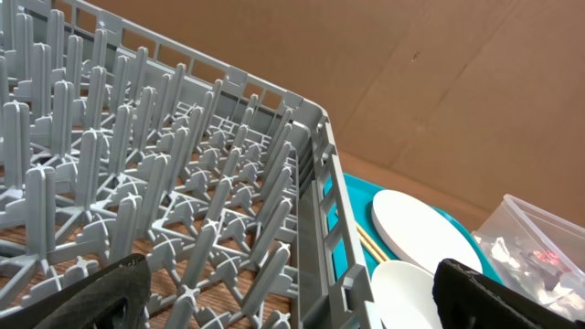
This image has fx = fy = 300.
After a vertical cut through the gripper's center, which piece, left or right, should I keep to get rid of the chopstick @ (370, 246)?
left
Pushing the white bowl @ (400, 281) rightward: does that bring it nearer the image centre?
no
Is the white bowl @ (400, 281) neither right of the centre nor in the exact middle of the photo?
no
